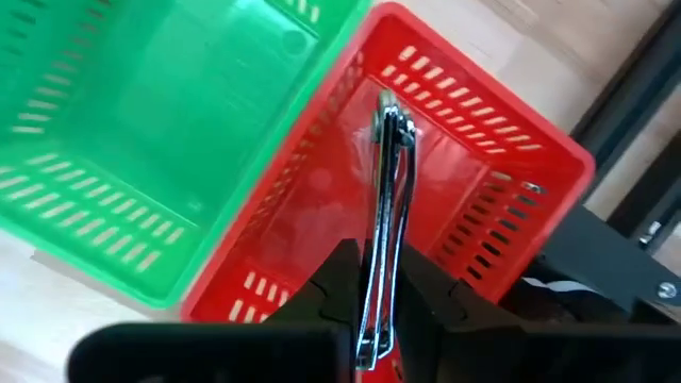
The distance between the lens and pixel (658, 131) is 203 millimeters.
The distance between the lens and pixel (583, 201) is 189 millimeters.
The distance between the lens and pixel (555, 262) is 183 millimeters.
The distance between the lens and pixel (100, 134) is 176 millimeters.
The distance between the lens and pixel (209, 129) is 181 millimeters.
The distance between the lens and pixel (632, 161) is 205 millimeters.
